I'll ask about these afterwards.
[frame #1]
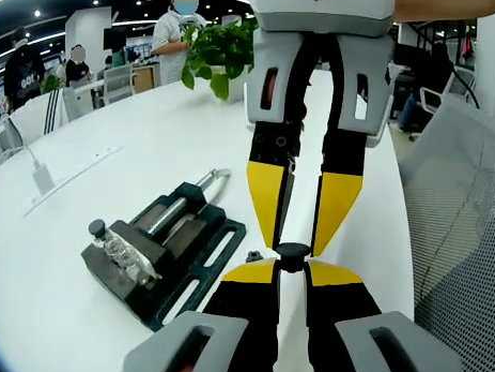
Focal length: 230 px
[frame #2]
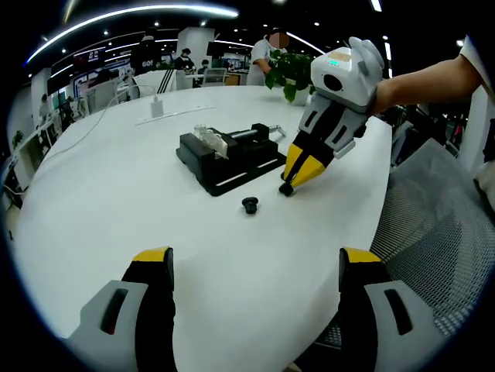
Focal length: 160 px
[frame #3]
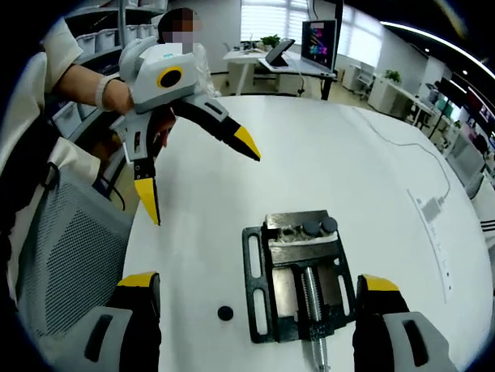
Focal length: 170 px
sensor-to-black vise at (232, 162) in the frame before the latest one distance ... 22.8 cm
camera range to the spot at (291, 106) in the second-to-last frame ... 68.6 cm
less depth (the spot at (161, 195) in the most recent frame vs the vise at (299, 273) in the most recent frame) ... The vise at (299, 273) in the most recent frame
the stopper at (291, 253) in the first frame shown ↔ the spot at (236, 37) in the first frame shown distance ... 70.7 cm
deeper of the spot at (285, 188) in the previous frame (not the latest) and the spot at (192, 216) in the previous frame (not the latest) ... The spot at (285, 188) in the previous frame (not the latest)
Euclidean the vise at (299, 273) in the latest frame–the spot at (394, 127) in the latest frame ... 74.8 cm
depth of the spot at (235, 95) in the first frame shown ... 71.4 cm
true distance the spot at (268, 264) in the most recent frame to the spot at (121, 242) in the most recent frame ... 24.2 cm
